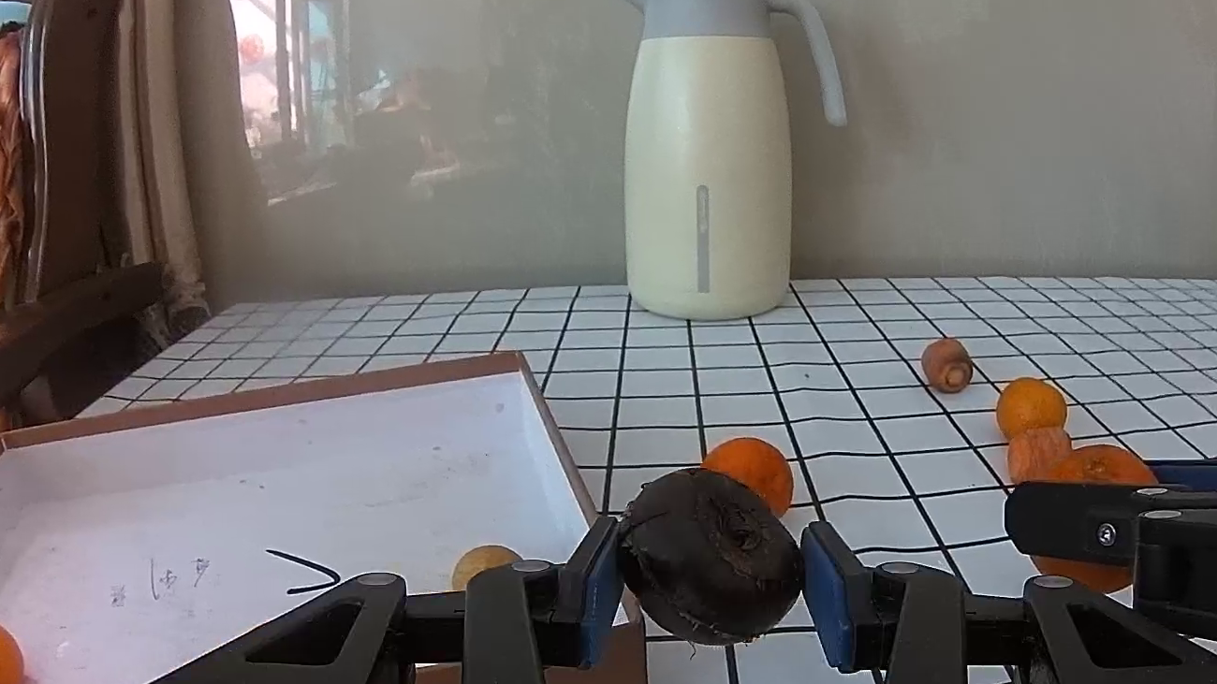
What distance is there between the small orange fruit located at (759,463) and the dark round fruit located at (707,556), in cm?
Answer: 14.7 cm
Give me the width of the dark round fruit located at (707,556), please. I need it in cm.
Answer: 3.4 cm
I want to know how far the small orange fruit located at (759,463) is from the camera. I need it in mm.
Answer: 280 mm
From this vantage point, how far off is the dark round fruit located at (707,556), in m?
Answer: 0.134 m
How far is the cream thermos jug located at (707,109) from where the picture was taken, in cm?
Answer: 48.0 cm
